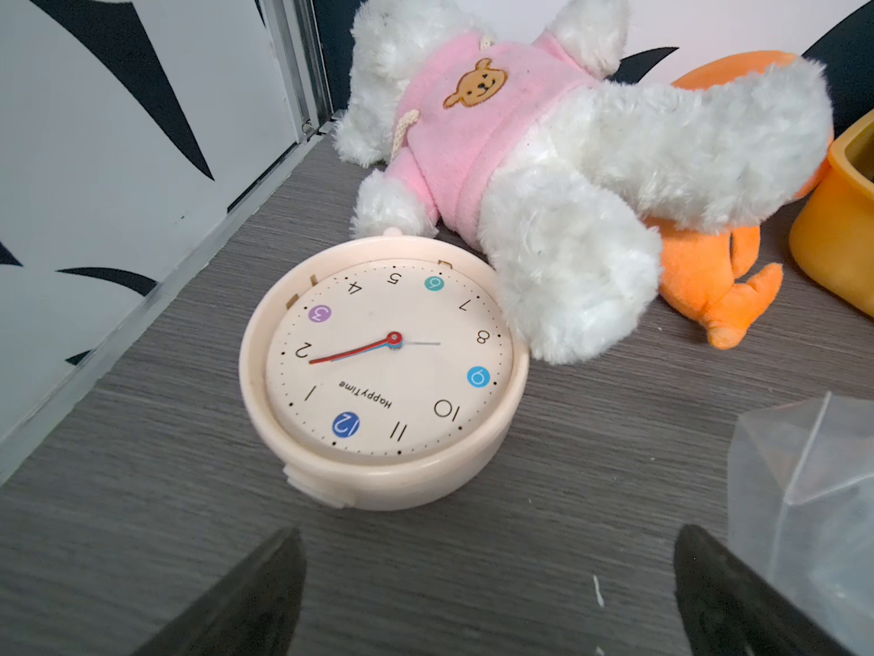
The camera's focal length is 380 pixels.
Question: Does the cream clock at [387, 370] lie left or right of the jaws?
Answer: left

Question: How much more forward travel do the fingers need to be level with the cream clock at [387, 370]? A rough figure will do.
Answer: around 3 in

